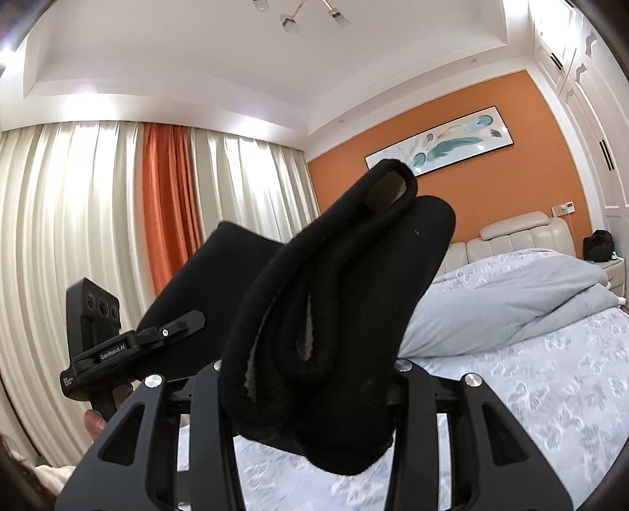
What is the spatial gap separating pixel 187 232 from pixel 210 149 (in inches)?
31.71

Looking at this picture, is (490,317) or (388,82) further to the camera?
(388,82)

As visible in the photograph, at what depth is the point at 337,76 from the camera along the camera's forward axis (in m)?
1.794

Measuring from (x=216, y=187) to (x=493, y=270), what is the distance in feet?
6.826

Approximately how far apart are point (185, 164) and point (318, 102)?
4.727ft

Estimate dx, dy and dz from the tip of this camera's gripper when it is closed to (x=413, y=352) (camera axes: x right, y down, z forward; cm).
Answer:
(43.7, 38.9, 80.5)

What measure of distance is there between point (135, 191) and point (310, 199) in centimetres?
184.3

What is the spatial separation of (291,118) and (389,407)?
2616mm

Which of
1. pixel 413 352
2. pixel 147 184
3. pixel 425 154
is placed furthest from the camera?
pixel 425 154

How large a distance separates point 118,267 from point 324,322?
1.585 metres

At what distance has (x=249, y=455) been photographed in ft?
1.734

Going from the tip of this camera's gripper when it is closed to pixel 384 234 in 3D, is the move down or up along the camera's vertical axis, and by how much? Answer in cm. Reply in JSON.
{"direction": "up", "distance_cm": 4.4}

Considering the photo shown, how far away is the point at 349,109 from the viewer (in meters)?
2.107

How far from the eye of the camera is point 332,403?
6.5cm

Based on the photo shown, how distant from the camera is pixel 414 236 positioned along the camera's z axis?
8.9cm

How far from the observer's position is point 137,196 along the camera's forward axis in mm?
1299

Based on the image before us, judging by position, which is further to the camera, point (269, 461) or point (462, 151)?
point (462, 151)

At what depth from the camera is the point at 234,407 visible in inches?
2.40

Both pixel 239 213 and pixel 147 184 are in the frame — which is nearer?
pixel 147 184

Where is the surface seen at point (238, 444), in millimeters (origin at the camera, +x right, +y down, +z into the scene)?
(-249, 628, 591)

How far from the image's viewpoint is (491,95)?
1.329 m

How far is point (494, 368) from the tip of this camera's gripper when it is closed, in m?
0.901

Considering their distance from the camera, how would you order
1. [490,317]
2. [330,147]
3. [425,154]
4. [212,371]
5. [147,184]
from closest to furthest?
[212,371]
[490,317]
[147,184]
[425,154]
[330,147]

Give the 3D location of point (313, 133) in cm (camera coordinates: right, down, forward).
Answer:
(0.4, -134.4, 242.8)

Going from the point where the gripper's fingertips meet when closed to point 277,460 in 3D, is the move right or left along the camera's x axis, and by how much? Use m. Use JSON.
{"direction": "left", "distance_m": 0.102}

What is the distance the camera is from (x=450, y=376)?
709 mm

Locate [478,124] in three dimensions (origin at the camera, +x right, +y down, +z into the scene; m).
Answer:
(1.424, -1.128, 1.489)
